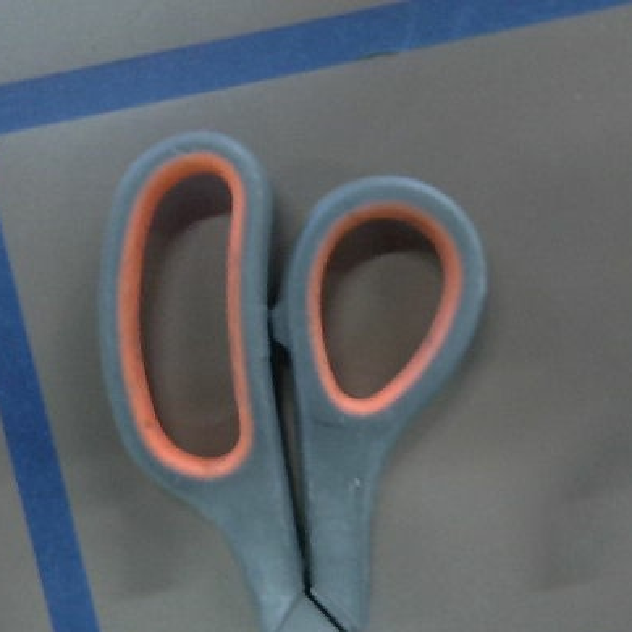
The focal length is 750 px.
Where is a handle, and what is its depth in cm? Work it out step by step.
Pixel: (236, 485)
Edge pixels: (109, 395), (270, 382)
Size in pixels = sqrt((270 - 109)**2 + (395 - 382)**2) = 162 px
True size ~ 3.4 cm
Distance = focal length * true size / size in pixels = 750 * 3.4 / 162 = 15.7 cm
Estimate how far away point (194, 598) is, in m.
0.167
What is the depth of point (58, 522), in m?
0.165
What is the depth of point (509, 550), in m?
0.166
